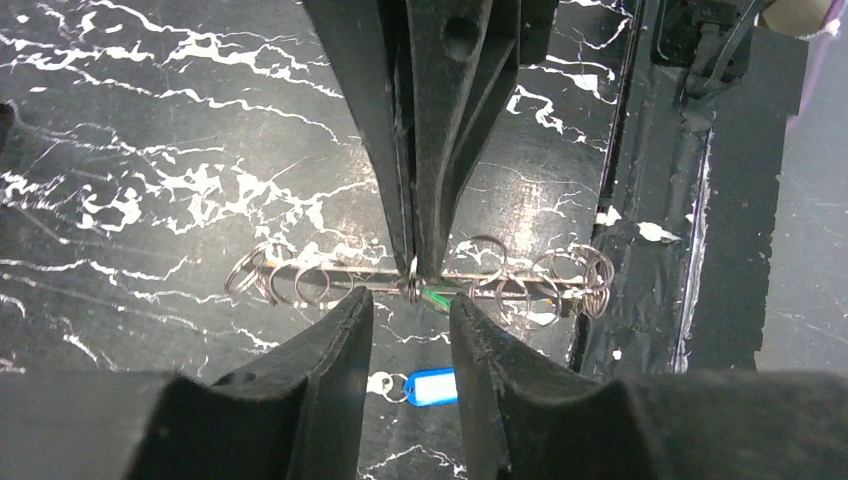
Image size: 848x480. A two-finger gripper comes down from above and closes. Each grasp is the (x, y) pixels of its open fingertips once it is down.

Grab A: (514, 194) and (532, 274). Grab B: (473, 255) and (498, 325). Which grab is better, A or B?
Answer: B

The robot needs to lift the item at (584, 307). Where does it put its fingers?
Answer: [[508, 334], [561, 247]]

